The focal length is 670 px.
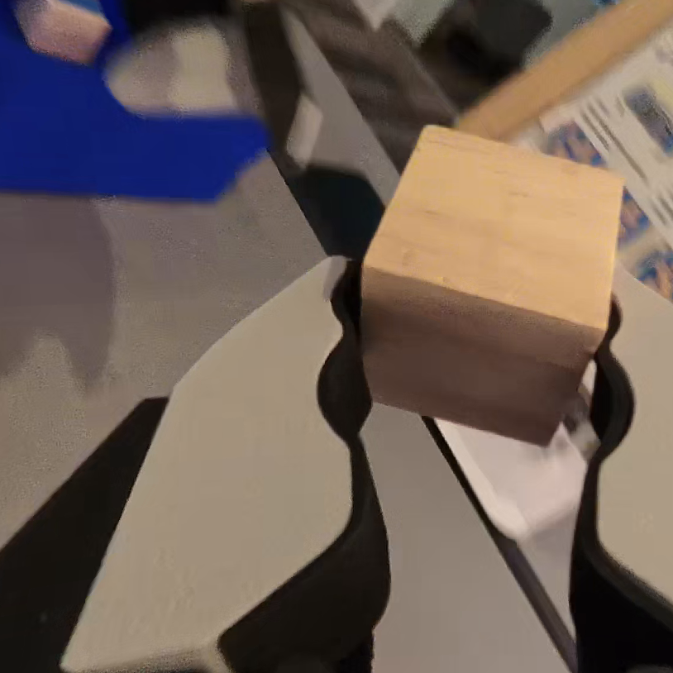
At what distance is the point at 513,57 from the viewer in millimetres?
4027

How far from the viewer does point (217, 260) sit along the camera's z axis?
0.49m

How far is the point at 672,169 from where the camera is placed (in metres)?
0.41

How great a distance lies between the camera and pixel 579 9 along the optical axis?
14.828ft

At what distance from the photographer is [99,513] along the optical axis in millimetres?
82

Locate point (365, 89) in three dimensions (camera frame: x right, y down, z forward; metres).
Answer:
(0.149, -1.037, 2.800)

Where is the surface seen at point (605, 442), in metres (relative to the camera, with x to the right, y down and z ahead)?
(0.038, 0.015, 0.089)

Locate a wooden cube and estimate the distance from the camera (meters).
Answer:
(488, 293), 0.101 meters

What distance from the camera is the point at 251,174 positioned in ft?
1.90

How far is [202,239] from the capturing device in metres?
0.50

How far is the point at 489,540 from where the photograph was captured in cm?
47.1
